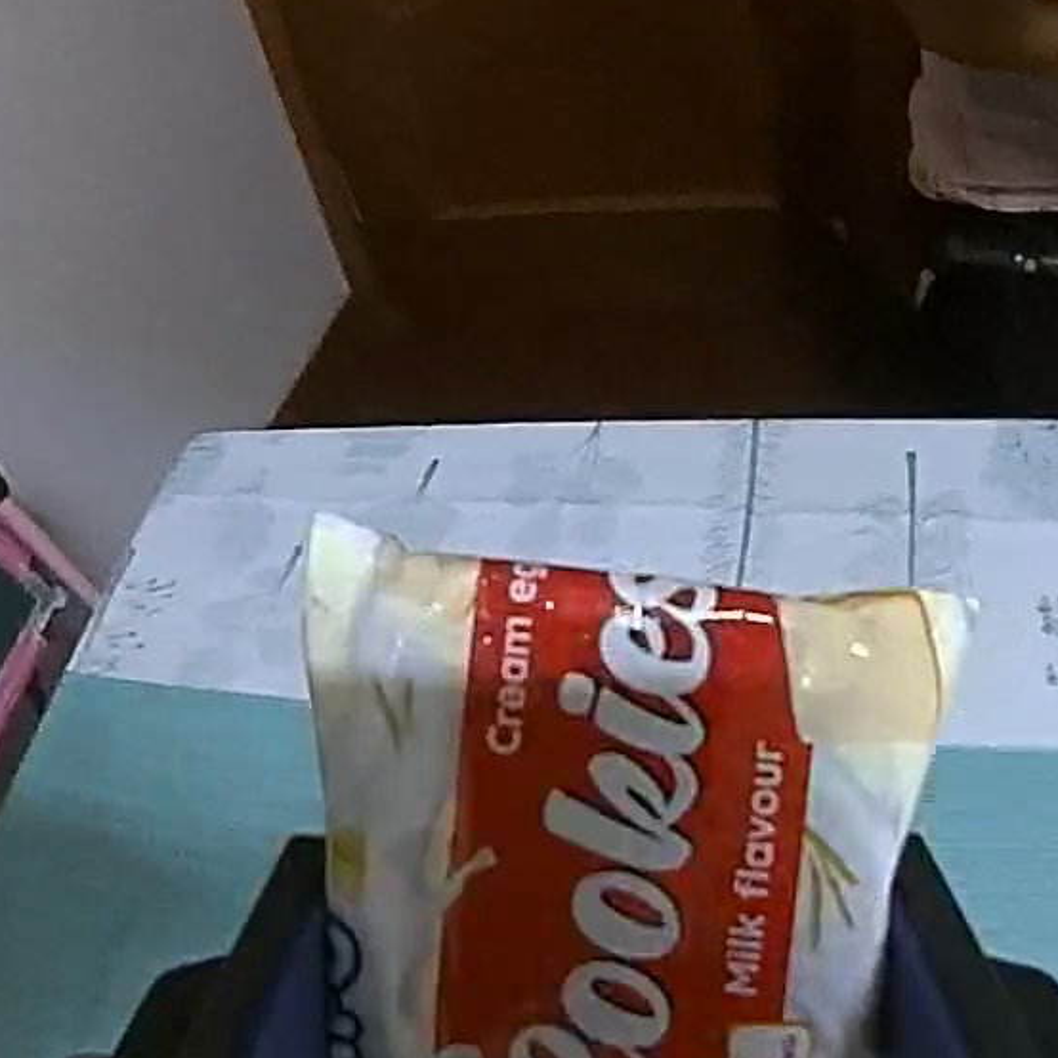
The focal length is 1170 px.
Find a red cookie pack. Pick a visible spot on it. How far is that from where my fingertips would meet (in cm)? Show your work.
Where the fingertips would meet: pixel (613, 879), depth ≈ 12.9 cm
Red cookie pack: pixel (615, 814), depth ≈ 10.3 cm
Forward = object depth - fingertip depth = 10.3 - 12.9 = -2.6 cm
Right of the fingertips ≈ 0.0 cm
Down from the fingertips ≈ -1.3 cm
Straight-line distance = √(forward² + right² + down²) = √((-2.6)² + 0.0² + (-1.3)²) = 2.9 cm
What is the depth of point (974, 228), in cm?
115.8
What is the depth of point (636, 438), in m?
0.643
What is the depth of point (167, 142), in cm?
138.8
